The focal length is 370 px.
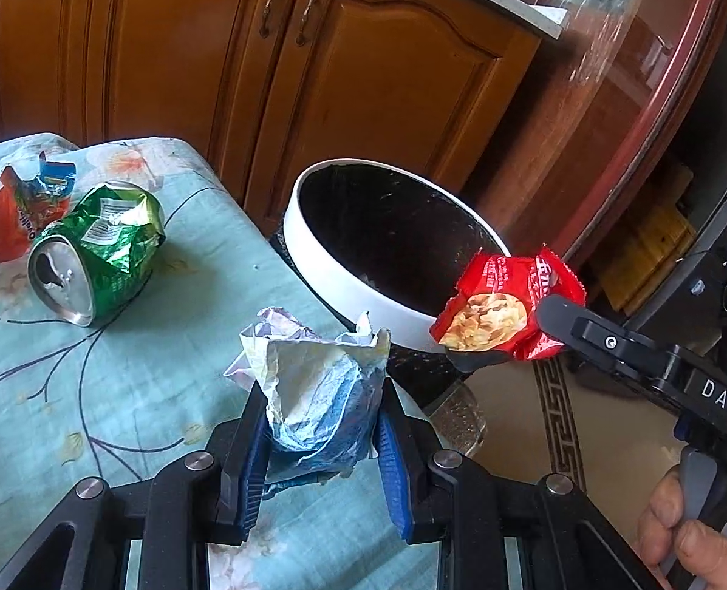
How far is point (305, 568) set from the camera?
0.413 ft

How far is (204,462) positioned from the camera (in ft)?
0.239

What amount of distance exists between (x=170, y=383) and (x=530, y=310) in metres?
0.176

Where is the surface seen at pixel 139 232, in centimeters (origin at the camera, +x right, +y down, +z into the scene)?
(-12.0, -3.4, 17.4)

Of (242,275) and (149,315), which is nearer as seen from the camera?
(149,315)

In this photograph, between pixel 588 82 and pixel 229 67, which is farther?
pixel 229 67

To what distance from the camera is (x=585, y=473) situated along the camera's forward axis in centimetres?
85.0

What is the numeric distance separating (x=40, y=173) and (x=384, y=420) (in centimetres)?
24.9

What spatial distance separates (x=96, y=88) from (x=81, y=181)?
63.9cm

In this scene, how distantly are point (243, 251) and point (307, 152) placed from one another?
1.879ft

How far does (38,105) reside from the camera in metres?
0.582

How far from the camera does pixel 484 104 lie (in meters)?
0.639

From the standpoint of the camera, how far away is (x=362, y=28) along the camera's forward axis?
549mm

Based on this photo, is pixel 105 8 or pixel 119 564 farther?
pixel 105 8

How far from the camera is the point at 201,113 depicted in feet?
2.177

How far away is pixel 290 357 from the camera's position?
96mm

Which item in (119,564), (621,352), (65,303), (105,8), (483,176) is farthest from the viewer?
(483,176)

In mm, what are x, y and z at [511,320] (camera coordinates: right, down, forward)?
(70, 12, 168)

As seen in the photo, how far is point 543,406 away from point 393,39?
981 mm

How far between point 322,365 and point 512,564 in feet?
0.461

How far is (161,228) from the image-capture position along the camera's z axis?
0.626ft

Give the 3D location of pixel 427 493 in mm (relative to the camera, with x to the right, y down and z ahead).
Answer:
(15, 42, 71)

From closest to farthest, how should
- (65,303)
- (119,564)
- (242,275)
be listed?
1. (119,564)
2. (65,303)
3. (242,275)
